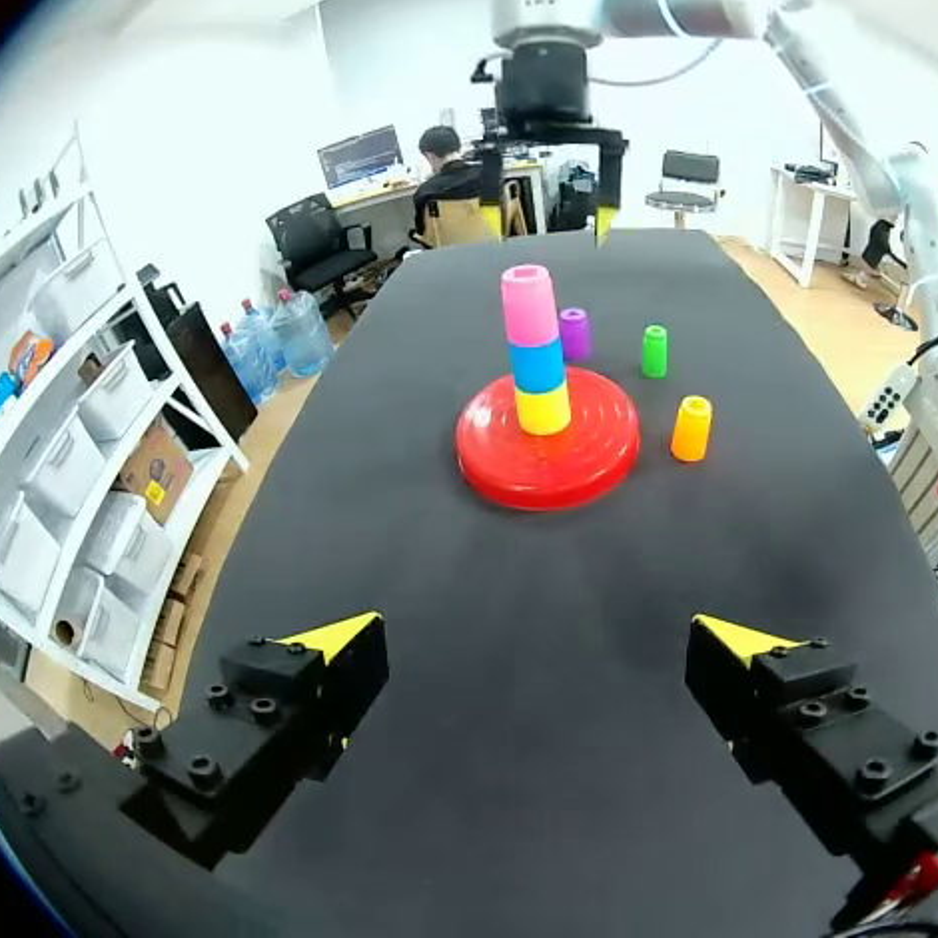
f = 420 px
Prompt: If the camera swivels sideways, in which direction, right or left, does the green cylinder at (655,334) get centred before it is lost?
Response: Right

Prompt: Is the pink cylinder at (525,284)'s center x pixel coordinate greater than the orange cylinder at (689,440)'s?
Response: No

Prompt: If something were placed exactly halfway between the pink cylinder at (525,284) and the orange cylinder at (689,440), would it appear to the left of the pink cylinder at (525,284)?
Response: No

